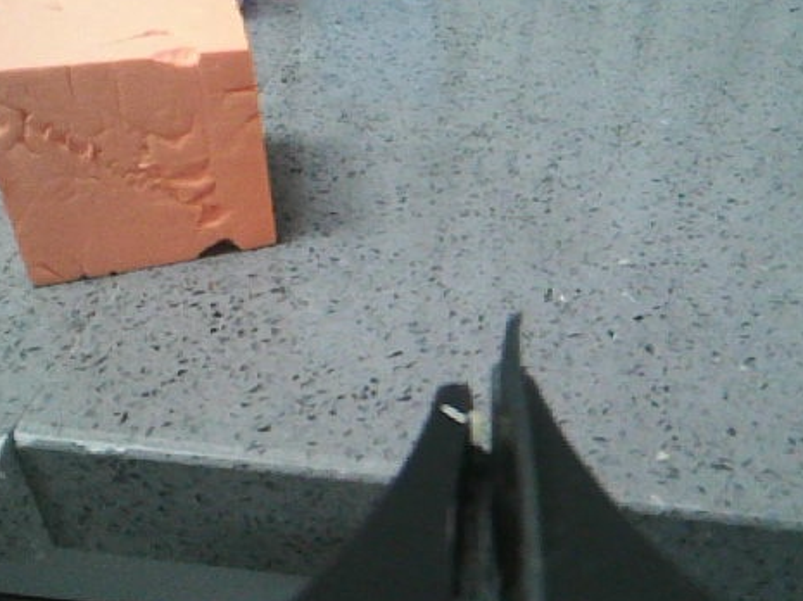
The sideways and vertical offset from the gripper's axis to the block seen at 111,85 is 88 mm to the left and 29 mm up.
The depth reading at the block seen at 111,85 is 199 mm.
